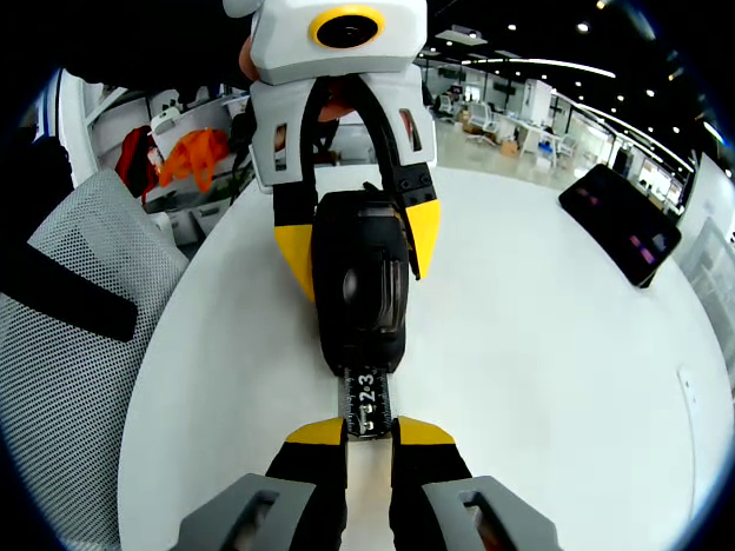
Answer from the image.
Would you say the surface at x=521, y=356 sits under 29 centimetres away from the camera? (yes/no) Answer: Yes
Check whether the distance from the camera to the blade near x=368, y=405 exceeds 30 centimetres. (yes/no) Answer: No
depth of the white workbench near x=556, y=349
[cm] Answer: 15.0 centimetres
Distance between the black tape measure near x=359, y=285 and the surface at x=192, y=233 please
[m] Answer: 1.583 metres
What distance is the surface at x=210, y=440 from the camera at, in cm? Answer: 10.6 centimetres
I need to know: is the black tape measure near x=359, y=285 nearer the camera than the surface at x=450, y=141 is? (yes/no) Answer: Yes
